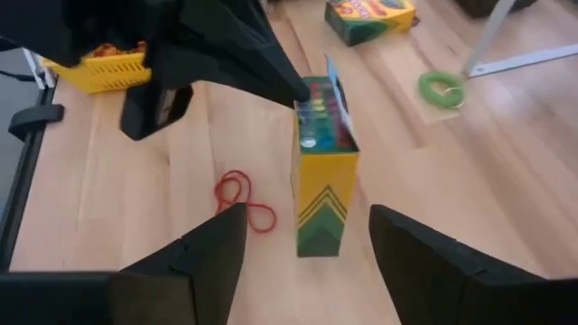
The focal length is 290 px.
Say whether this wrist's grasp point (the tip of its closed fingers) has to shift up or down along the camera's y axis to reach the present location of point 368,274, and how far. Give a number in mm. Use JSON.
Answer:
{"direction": "down", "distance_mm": 73}

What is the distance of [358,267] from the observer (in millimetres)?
245

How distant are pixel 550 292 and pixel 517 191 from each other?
0.288 m

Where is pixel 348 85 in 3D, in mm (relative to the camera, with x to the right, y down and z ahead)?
(75, -96, 355)

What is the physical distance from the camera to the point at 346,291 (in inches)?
9.31

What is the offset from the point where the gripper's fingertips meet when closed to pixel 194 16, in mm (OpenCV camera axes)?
(-56, -92, 36)

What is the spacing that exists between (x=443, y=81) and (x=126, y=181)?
37.3 centimetres

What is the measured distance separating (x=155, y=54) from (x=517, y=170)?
32.6 centimetres

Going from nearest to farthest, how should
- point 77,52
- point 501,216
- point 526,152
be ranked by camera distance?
point 77,52
point 501,216
point 526,152

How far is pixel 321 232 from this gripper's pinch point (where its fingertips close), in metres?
0.063

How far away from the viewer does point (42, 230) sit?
283mm

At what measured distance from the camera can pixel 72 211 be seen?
291mm

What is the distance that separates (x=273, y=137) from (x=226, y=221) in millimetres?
239

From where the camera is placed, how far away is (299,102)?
0.165 meters

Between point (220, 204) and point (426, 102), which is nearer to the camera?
point (220, 204)

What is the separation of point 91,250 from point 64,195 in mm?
77

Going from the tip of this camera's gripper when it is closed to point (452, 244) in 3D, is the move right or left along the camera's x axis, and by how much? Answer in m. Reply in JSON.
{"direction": "right", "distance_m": 0.031}

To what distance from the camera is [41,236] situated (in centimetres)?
27.9

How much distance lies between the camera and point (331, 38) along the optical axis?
0.403 m

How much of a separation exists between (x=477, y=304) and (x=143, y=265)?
6.7 cm

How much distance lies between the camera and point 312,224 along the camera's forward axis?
163 millimetres

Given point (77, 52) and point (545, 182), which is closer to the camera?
point (77, 52)

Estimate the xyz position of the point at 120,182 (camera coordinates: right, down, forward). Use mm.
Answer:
(-173, 19, 305)

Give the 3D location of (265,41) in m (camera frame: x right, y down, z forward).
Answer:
(-0.012, -0.070, 0.166)

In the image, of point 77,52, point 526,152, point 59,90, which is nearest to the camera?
point 77,52

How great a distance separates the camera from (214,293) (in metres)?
0.072
